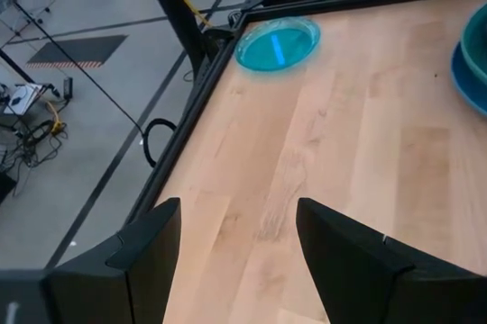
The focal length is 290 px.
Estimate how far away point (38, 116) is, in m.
2.608
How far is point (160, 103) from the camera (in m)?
2.104
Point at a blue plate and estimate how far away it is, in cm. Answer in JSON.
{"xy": [478, 94], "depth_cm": 33.2}
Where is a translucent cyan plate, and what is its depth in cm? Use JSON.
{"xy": [281, 40], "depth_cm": 55.1}
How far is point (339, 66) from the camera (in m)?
0.464
